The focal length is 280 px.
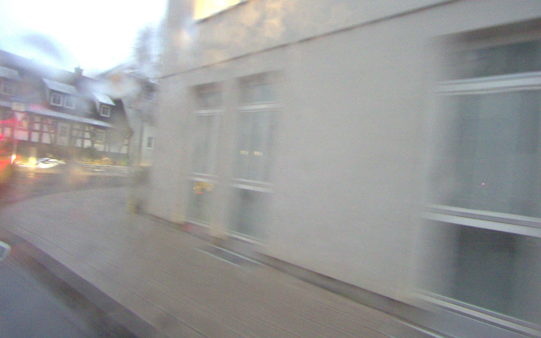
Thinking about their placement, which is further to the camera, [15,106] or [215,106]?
[15,106]

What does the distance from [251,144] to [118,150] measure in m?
29.2

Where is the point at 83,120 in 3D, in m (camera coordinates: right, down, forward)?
(-17.89, -5.17, 26.47)

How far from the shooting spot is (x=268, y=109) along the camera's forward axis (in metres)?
4.52

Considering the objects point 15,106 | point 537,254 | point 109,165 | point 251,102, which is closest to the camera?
point 537,254

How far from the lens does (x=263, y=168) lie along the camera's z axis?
4765 millimetres

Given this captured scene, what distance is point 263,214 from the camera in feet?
13.4

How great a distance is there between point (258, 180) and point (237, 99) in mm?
1422

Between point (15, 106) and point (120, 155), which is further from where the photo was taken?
point (120, 155)

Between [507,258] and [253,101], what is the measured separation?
3.97 metres

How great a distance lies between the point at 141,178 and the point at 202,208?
8.97 ft

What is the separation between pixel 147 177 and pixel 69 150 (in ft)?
76.4

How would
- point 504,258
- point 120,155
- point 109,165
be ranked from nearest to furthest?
1. point 504,258
2. point 109,165
3. point 120,155

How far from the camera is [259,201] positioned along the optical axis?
4504 mm

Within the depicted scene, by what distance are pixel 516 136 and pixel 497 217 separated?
778mm

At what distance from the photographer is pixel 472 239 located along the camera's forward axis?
2923 millimetres

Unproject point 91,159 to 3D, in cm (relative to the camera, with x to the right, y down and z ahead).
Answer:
(-1692, -159, 2610)

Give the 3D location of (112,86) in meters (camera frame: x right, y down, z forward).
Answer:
(-3.61, -1.96, 6.28)

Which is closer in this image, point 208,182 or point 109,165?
point 208,182

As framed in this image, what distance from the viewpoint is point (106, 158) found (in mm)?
31383

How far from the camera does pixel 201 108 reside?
564 centimetres

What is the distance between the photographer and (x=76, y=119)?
25748 millimetres

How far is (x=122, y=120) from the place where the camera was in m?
30.4
